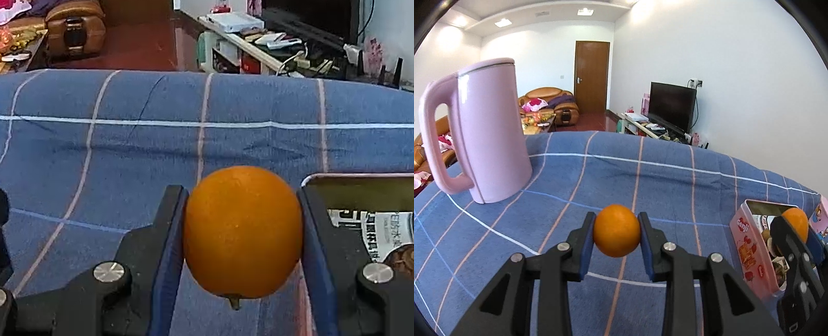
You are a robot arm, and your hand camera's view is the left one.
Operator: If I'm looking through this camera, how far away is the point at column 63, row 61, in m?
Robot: I'd estimate 2.978 metres.
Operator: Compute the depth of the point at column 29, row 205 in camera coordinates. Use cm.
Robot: It's roughly 28.0 centimetres from the lens.
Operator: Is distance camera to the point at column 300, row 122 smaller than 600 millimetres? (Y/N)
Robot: Y
